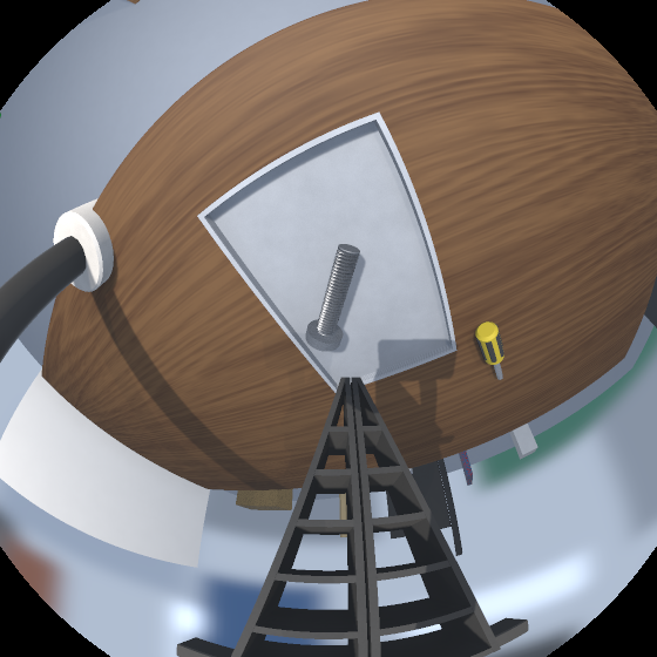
Operator: what depth is the tray at (305, 235) at
(Unit: millimeters) Just the number.
Robot: 167
Operator: Of the screwdriver at (490, 345) and the bolt at (333, 302), which is a longer way from the camera?
Robot: screwdriver
Operator: what's the real distance the spot at pixel (408, 309) to the tray at (305, 235)
(Unit: millimeters) Just the number.
Robot: 109
Operator: For this image, determine the depth of the spot at pixel (408, 309). (Unit: millimeters) Just the number.
Robot: 208
Operator: Give the depth of the spot at pixel (405, 151) relative to the camera. (Unit: millimeters) Just the number.
Robot: 130
Operator: So is the spot at pixel (334, 345) further from the camera than 90 millimeters, would you say? (yes/no)
Robot: Yes.
Operator: What's the depth to the spot at pixel (501, 168) in millimeters? Just the number.
Robot: 127
Operator: Can you tell if the spot at pixel (481, 163) is closer to the camera than the spot at pixel (324, 419)? (yes/no)
Robot: Yes.
